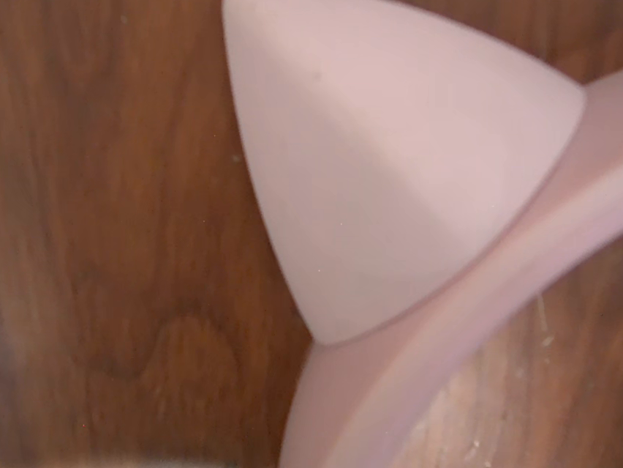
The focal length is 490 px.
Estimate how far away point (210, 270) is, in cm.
8.6
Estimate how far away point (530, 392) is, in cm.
11.4
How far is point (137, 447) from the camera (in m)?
0.095
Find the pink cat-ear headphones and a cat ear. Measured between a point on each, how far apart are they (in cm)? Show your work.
Pink cat-ear headphones: pixel (446, 172), depth: about 6.5 cm
Cat ear: pixel (407, 127), depth: about 6.6 cm
Gap across the image: about 0.8 cm
Depth gap = 6.6 - 6.5 = 0.1 cm
Distance = sqrt(gap across the image^2 + depth gap^2) = sqrt(0.8^2 + 0.1^2) = 0.8 cm
